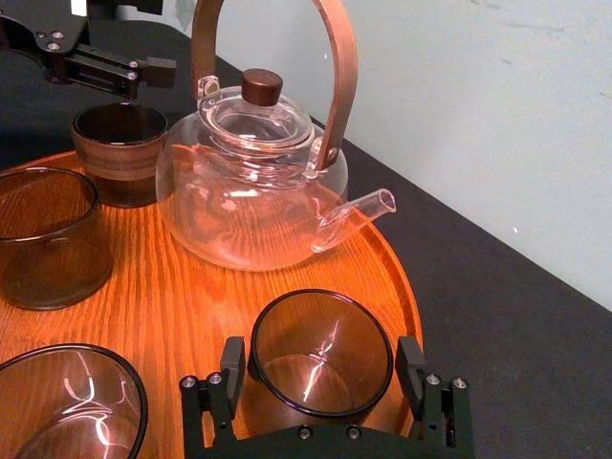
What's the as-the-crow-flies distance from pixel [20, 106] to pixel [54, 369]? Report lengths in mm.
364 mm

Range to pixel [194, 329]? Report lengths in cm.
23.3 cm

